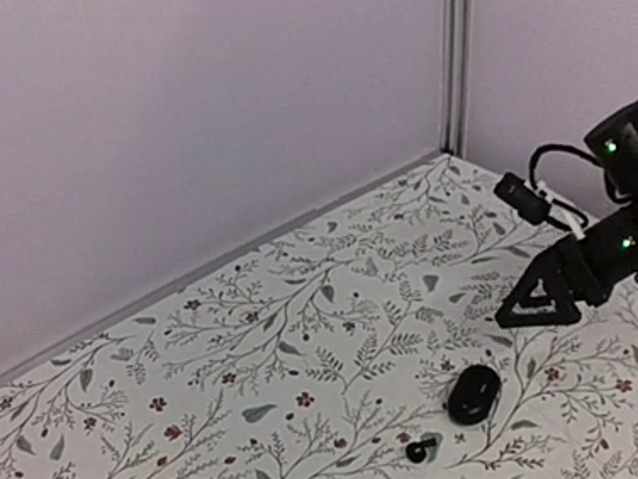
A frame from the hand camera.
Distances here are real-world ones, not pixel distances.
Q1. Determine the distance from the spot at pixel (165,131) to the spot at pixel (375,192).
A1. about 330 millimetres

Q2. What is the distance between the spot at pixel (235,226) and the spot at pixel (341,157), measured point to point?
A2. about 189 millimetres

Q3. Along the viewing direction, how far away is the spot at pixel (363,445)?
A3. about 476 millimetres

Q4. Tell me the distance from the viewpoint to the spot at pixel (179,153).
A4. about 633 millimetres

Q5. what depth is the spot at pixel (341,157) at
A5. about 811 millimetres

